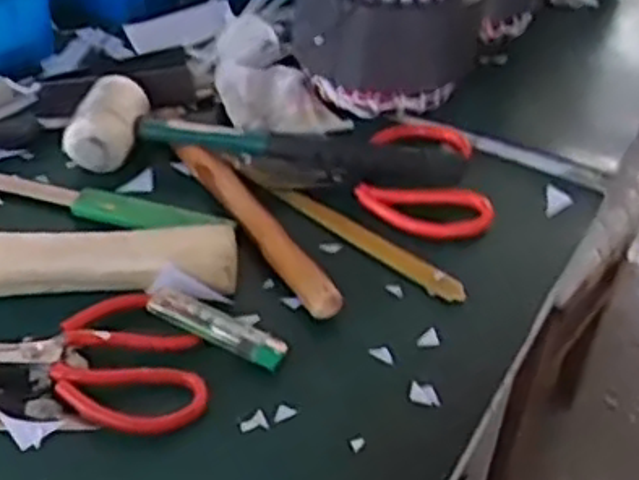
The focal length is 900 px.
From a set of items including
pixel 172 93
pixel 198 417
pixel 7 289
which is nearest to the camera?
pixel 198 417

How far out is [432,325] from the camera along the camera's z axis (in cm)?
56.5

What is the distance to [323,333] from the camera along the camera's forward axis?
22.24 inches

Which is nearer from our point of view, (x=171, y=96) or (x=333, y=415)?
(x=333, y=415)

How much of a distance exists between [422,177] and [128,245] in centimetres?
21.7

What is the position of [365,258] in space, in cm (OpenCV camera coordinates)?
(3.0, 1.2, 60.4)

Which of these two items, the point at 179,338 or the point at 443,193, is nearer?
the point at 179,338

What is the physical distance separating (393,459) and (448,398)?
0.06 meters

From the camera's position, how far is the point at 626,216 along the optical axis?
41.24 inches

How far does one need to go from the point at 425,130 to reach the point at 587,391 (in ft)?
2.82

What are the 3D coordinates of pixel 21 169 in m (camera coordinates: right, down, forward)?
(-0.225, -0.053, 0.663)

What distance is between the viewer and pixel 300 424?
499 millimetres

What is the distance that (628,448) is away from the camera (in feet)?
4.61

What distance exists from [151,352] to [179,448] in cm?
6.4

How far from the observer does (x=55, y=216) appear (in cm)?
61.2

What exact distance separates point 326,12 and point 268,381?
0.30 metres

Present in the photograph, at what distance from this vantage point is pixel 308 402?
0.51 m

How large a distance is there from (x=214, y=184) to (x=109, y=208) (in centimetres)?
7.5

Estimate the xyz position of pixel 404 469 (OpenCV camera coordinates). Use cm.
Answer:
(4.5, 12.2, 48.6)

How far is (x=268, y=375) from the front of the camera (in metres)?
0.52

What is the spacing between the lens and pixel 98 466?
0.47 m

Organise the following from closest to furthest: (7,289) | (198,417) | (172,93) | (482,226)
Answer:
(198,417)
(7,289)
(482,226)
(172,93)

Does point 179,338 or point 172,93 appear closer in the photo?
point 179,338
